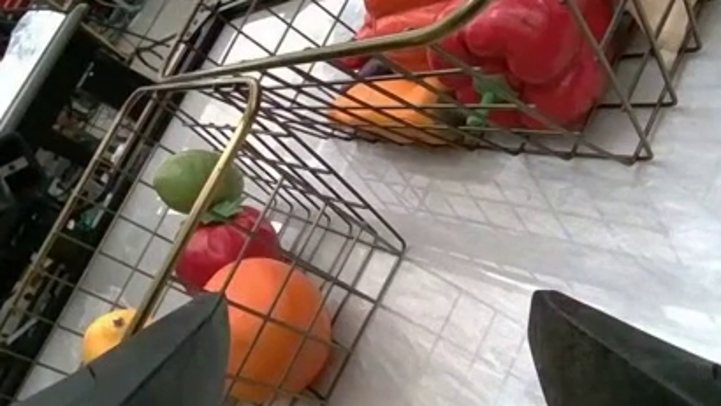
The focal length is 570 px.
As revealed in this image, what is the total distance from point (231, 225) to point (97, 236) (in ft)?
1.53

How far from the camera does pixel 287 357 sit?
0.27 metres

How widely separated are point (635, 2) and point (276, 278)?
0.631ft

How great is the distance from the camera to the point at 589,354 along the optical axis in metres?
0.09

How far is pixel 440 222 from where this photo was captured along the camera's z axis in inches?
11.96

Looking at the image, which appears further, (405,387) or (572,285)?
(405,387)

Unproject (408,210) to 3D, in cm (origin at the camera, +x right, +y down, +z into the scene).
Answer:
(2.7, 0.4, 32.6)

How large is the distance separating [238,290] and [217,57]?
53.6 centimetres

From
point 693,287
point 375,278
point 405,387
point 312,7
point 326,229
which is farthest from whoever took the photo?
point 312,7

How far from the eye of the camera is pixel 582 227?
0.24 metres

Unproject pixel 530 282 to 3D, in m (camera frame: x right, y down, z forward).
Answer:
(0.071, 0.034, 0.248)

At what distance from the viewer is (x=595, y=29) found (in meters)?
0.25

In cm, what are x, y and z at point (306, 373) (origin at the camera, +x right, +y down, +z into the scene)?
(-2.7, 8.6, 28.8)

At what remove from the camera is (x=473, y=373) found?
24.5 centimetres

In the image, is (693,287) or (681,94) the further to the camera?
(681,94)

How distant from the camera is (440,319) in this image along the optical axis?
0.27m

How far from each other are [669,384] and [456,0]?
7.44 inches

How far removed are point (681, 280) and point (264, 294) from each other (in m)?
0.17

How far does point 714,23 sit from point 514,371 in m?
0.17

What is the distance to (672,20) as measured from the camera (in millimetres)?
258

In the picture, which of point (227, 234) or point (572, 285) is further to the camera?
point (227, 234)

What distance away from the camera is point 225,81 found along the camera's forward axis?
25.4cm

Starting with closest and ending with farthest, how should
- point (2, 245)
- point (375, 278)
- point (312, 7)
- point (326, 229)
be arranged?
1. point (375, 278)
2. point (326, 229)
3. point (312, 7)
4. point (2, 245)
